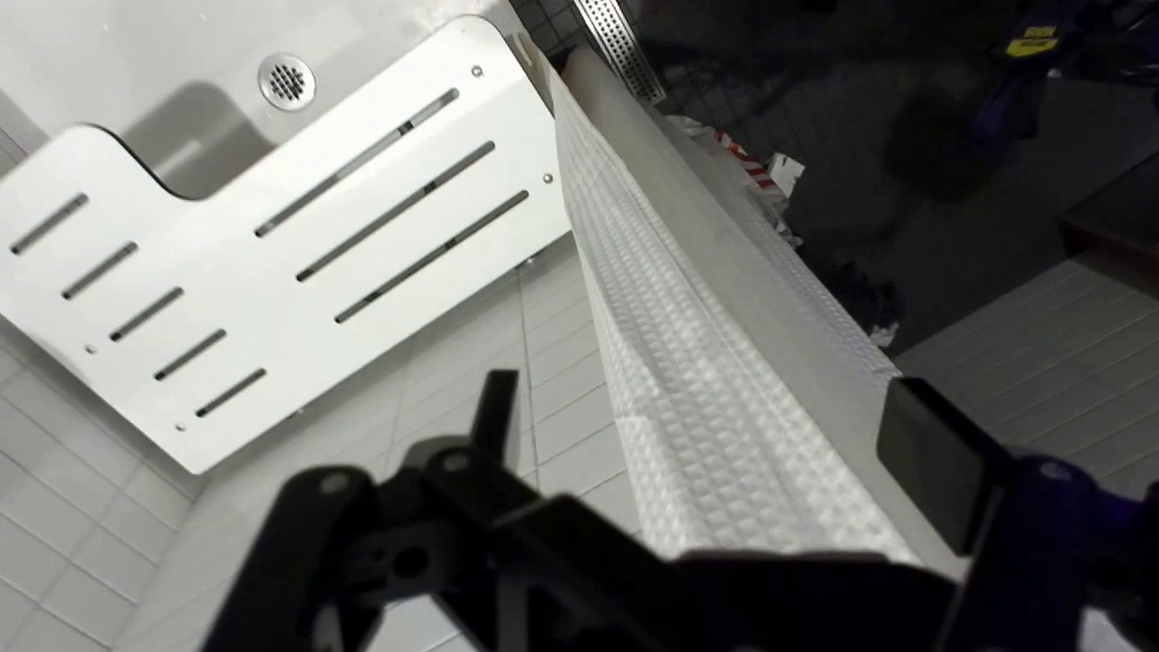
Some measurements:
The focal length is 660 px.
### Looking at the picture, what's the actual width of the round drain? In feet, please. Leave out the unit.
0.4

### How far is the round drain from where the picture was taken? In feet, please. Leave out the unit.
4.6

### Using depth, how far is the round drain seen at (287,84) from the white slotted board seen at (203,254)? In feet, please. Leave out the unit.
1.8

### Tell me the distance from the viewpoint to the white slotted board. In feet, please. Leave out the unit.
3.4

